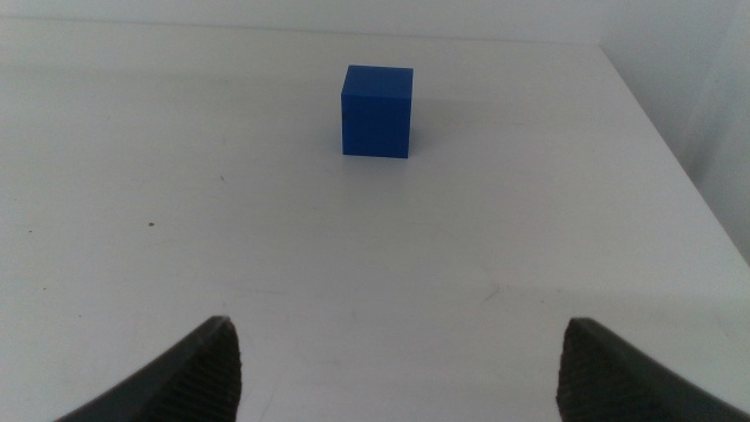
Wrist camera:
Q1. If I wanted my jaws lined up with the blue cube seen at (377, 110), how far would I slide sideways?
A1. Left 6 millimeters

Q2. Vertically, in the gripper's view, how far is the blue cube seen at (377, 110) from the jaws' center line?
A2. Up 5 millimeters

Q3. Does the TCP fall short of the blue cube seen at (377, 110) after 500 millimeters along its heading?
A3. No

